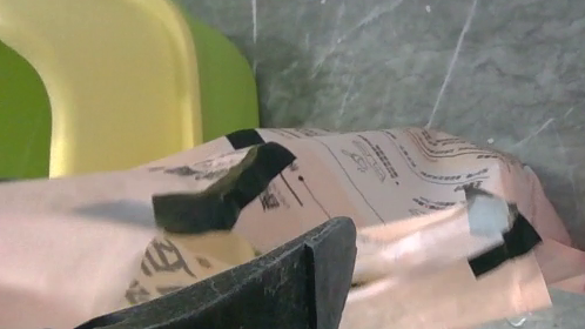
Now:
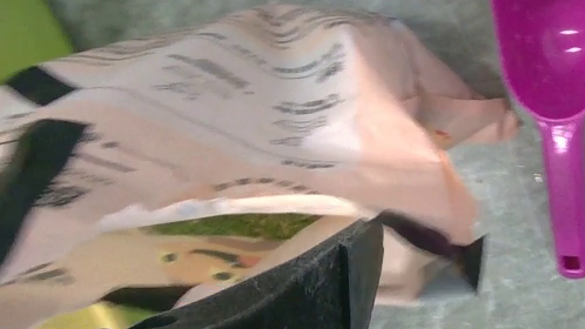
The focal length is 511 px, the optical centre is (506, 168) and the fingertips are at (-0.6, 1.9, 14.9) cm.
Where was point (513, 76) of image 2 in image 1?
out of view
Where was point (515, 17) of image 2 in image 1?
out of view
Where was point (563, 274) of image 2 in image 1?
out of view
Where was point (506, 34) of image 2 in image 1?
out of view
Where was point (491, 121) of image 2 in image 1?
[583, 272]
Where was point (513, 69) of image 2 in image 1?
out of view
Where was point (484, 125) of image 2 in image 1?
[576, 274]
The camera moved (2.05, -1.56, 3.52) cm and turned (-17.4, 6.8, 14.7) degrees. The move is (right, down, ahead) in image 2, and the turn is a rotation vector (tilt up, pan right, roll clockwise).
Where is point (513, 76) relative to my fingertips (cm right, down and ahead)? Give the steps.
Match in image 1: out of view, so can't triangulate
Depth by eye ≈ 26.4 cm
Right of the camera = (x - centre x) * depth / focal length = (513 - 506) * 26.4 / 511 = 0.4 cm
Down from the camera = (y - centre y) * depth / focal length = (76 - 168) * 26.4 / 511 = -4.8 cm
Offset = (right, down, depth) - fingertips = (0.4, -4.8, 26.4) - (-0.6, 1.9, 14.9) = (1.0, -6.7, 11.5) cm
If I closed now, would that point be between the fingertips? no
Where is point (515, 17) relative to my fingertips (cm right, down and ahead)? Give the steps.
Match in image 1: out of view, so can't triangulate
Depth by eye ≈ 25.4 cm
Right of the camera = (x - centre x) * depth / focal length = (515 - 506) * 25.4 / 511 = 0.4 cm
Down from the camera = (y - centre y) * depth / focal length = (17 - 168) * 25.4 / 511 = -7.5 cm
Offset = (right, down, depth) - fingertips = (0.4, -7.5, 25.4) - (-0.6, 1.9, 14.9) = (1.0, -9.4, 10.5) cm
If I closed now, would that point be between the fingertips? no
